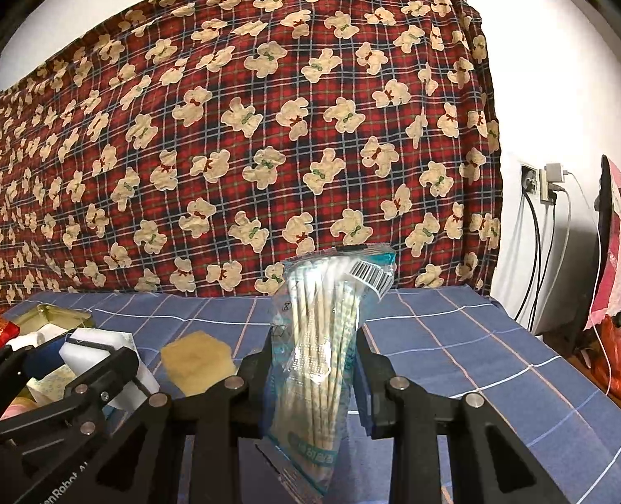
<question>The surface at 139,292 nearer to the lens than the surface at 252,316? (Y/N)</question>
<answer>N</answer>
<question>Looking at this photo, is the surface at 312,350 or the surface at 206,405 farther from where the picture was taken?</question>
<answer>the surface at 312,350</answer>
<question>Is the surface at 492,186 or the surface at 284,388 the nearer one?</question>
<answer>the surface at 284,388</answer>
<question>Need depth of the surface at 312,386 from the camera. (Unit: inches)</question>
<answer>3.4in</answer>
